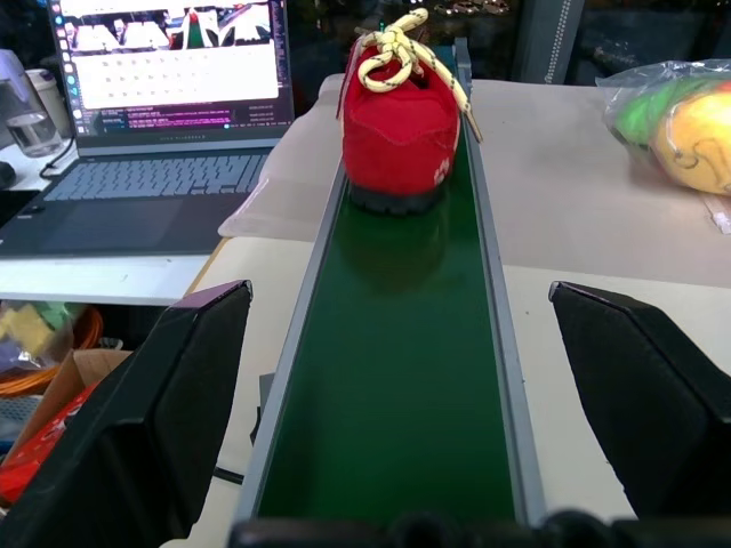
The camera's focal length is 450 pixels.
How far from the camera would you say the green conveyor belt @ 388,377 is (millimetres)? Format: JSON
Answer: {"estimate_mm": 130}
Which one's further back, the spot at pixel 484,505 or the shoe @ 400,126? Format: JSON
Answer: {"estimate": "shoe @ 400,126"}
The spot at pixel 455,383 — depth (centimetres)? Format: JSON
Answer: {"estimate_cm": 12.8}
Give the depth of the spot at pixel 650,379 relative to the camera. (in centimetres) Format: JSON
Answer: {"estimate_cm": 7.1}
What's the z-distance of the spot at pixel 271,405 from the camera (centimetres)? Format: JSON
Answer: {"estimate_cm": 12.3}
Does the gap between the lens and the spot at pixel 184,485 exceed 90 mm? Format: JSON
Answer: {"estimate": false}
